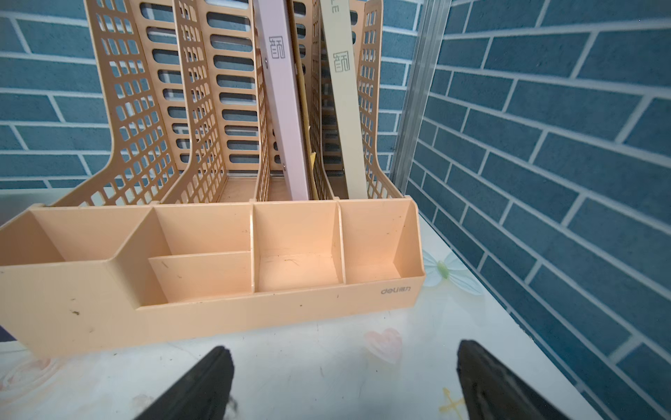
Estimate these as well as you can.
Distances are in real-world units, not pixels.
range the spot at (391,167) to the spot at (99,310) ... 54.2 centimeters
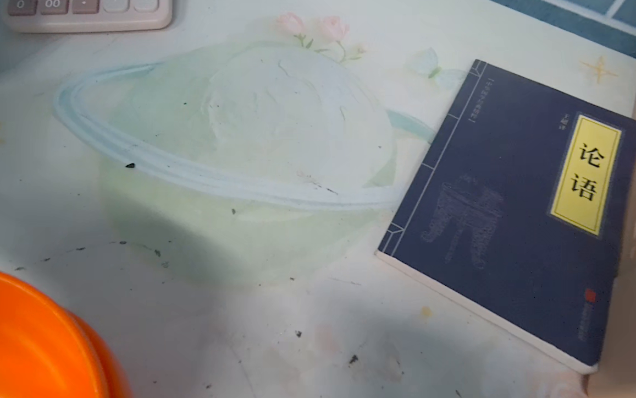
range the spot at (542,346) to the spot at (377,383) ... 9.5 centimeters
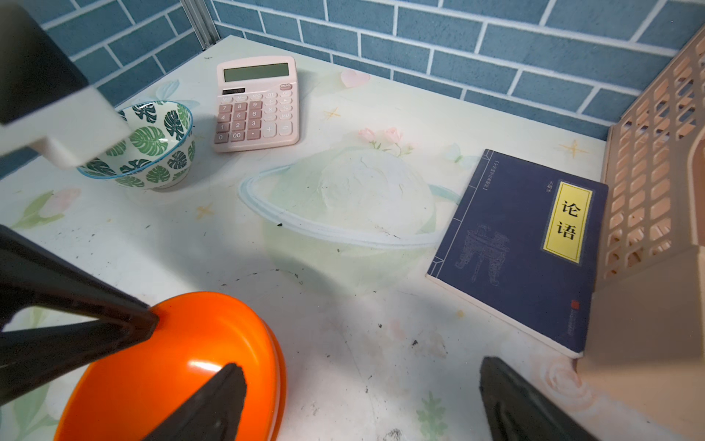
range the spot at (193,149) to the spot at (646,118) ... 51.7 centimeters
